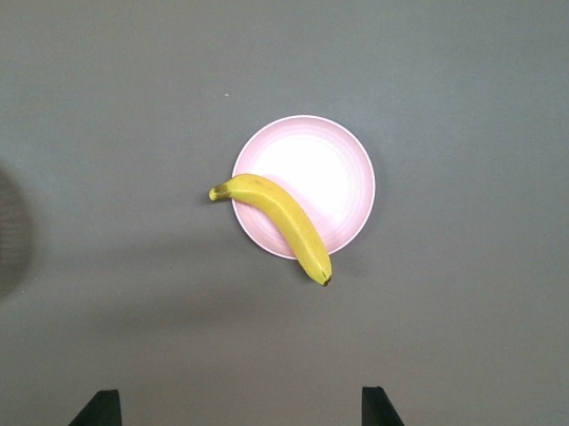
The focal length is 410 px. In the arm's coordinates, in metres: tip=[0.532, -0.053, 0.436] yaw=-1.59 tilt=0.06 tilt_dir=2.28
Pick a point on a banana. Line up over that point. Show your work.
Banana: pixel (255, 191)
Going straight down, the gripper lands at: (271, 242)
Offset right in the picture ≈ -0.018 m
Offset up in the picture ≈ 0.073 m
Picture right, in the arm's axes = (cos(yaw), sin(yaw)) = (cos(-1.59), sin(-1.59)) = (-0.019, -1.000)
Picture up, in the arm's axes = (-sin(yaw), cos(yaw)) = (1.000, -0.019)
Move = offset right × picture right + offset up × picture up = -0.018 × (-0.019, -1.000) + 0.073 × (1.000, -0.019) = (0.073, 0.017) m
New position = tip + move = (0.532, -0.053) + (0.073, 0.017) = (0.605, -0.036) m
Length of the move = √(0.073² + 0.017²) = 0.075 m
Lined up already (within 0.02 m)? 0.075 ≥ 0.02, so no
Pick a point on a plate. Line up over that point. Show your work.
Plate: pixel (306, 154)
Going straight down, the gripper lands at: (271, 242)
Offset right in the picture ≈ 0.051 m
Offset up in the picture ≈ 0.121 m
Picture right, in the arm's axes = (cos(yaw), sin(yaw)) = (cos(-1.59), sin(-1.59)) = (-0.019, -1.000)
Picture up, in the arm's axes = (-sin(yaw), cos(yaw)) = (1.000, -0.019)
Move = offset right × picture right + offset up × picture up = 0.051 × (-0.019, -1.000) + 0.121 × (1.000, -0.019) = (0.120, -0.053) m
New position = tip + move = (0.532, -0.053) + (0.120, -0.053) = (0.652, -0.106) m
Length of the move = √(0.120² + (-0.053)²) = 0.131 m
Lined up already (within 0.02 m)? 0.131 ≥ 0.02, so no
